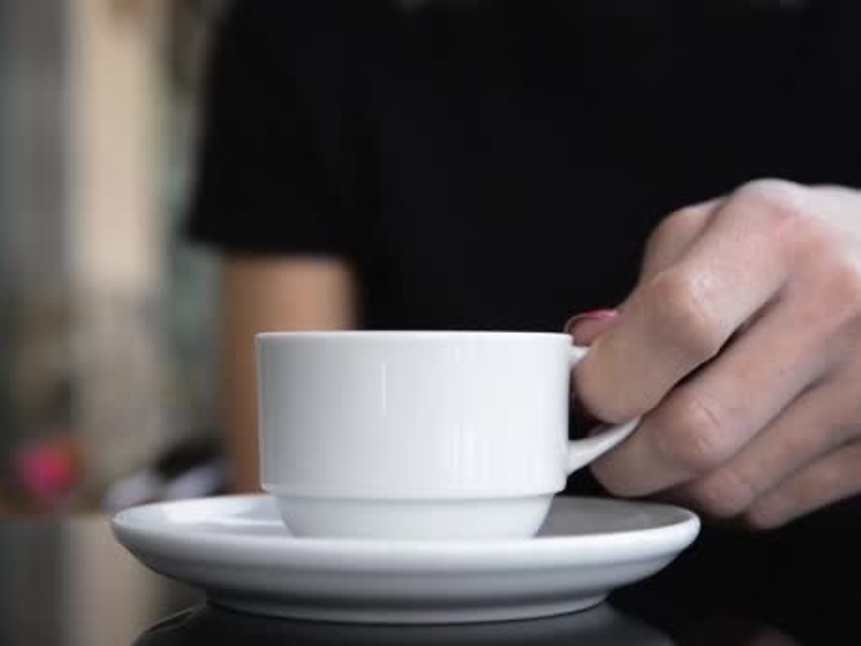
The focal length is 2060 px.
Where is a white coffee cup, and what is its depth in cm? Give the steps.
Position in the image: (420, 431)
Endpoints: (261, 431), (631, 431)
Apparent size = 631 - 261 = 370 px
Real size: about 9.8 cm
Depth = focal length * real size / apparent size = 2060 * 9.8 / 370 = 54.6 cm
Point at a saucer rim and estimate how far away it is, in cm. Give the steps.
Position in the image: (405, 550)
Endpoints: (116, 533), (693, 539)
Apparent size = sqrt((693 - 116)^2 + (539 - 533)^2) = 577 px
Real size: about 13.8 cm
Depth = focal length * real size / apparent size = 2060 * 13.8 / 577 = 49.3 cm
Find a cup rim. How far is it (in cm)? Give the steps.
Position in the image: (412, 335)
Endpoints: (257, 335), (571, 335)
Apparent size = 571 - 257 = 314 px
Real size: about 8.2 cm
Depth = focal length * real size / apparent size = 2060 * 8.2 / 314 = 53.8 cm
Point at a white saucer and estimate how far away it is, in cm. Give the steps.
Position in the image: (403, 569)
Endpoints: (114, 529), (686, 546)
Apparent size = sqrt((686 - 114)^2 + (546 - 529)^2) = 572 px
Real size: about 14.0 cm
Depth = focal length * real size / apparent size = 2060 * 14.0 / 572 = 50.4 cm
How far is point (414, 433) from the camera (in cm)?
53.7
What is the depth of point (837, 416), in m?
0.625
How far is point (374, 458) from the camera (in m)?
0.539
